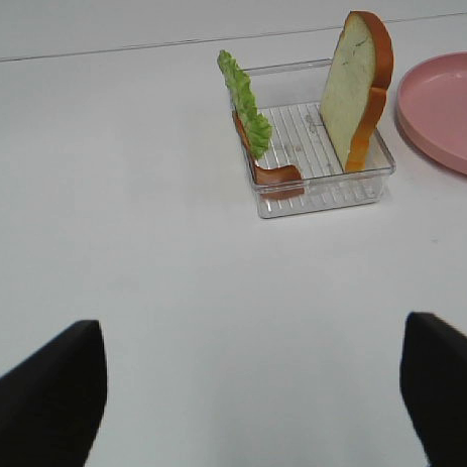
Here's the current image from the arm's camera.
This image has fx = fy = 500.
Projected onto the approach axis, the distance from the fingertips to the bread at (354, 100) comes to 0.385 m.
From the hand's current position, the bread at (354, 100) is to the right.
